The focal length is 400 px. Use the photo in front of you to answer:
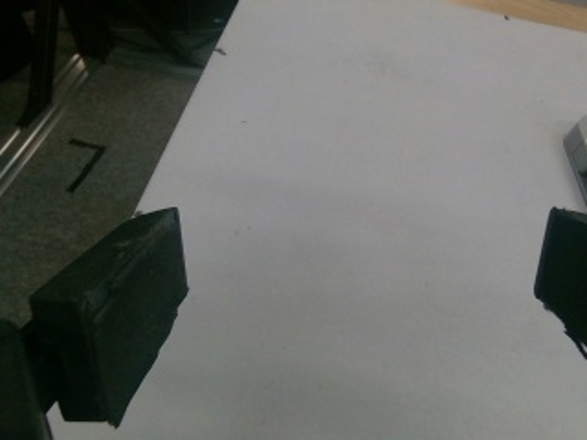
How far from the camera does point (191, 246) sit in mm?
163

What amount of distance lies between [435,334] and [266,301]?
66 millimetres

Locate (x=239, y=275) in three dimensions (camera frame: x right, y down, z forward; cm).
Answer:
(-2.1, 2.2, 15.8)

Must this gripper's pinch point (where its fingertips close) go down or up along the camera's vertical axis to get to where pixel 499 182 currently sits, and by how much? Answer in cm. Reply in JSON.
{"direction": "up", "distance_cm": 2.2}

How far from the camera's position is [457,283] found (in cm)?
16.5

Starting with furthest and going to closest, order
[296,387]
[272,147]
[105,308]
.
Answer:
[272,147]
[296,387]
[105,308]

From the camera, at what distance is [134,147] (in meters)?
1.103

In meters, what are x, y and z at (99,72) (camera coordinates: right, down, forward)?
(-0.599, -0.459, 1.273)

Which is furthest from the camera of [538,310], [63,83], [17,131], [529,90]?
[63,83]

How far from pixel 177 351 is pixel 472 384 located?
0.347ft

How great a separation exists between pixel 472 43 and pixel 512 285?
0.205 metres

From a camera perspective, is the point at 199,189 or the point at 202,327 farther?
the point at 199,189

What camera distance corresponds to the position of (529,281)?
0.553 feet

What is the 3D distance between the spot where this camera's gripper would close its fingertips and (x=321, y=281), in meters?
0.054

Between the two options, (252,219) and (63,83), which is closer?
(252,219)

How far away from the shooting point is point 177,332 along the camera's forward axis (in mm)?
142

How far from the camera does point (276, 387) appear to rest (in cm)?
13.4

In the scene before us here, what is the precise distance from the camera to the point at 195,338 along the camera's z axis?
0.142m

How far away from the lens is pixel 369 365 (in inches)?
5.56

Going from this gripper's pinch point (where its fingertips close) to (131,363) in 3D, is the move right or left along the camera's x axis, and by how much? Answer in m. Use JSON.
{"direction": "left", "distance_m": 0.045}

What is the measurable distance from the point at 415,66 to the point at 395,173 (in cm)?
10.4

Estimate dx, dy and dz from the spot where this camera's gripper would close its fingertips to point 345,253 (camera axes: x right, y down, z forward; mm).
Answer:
(5, 12, 57)

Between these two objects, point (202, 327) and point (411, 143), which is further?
point (411, 143)

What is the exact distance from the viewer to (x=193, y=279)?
6.09 inches

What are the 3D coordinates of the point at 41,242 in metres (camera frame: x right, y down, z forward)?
(-0.554, 0.051, 0.909)

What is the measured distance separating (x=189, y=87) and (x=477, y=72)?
115.5cm

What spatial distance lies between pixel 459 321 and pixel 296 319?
0.215 ft
